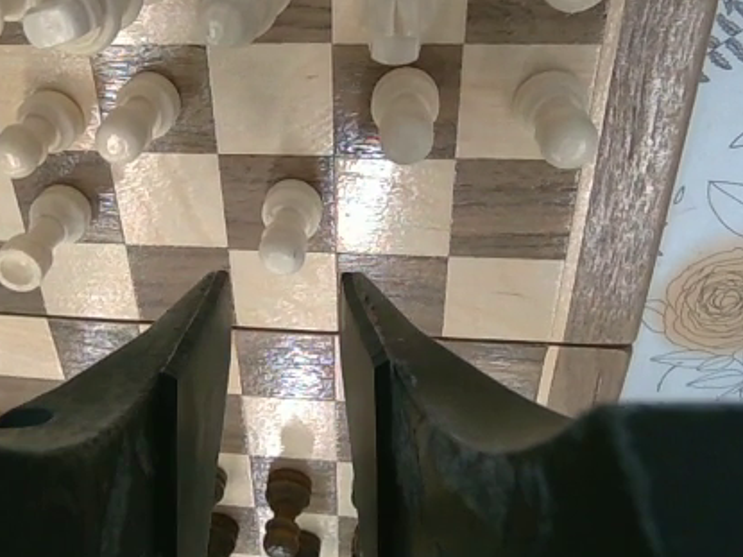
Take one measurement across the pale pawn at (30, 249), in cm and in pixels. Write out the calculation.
Physical span ≈ 3.3 cm
Opposite edges: (1, 284), (80, 193)
Apparent span = sqrt((80 - 1)^2 + (284 - 193)^2) = 121 px
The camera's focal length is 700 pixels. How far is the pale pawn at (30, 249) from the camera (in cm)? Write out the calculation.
Distance = focal length * physical span / apparent span = 700 * 3.3 / 121 = 19.1 cm
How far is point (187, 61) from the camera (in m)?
0.17
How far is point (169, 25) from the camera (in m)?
0.17
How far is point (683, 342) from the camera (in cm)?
22.7
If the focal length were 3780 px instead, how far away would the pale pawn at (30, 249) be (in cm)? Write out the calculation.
Distance = focal length * physical span / apparent span = 3780 * 3.3 / 121 = 103.1 cm
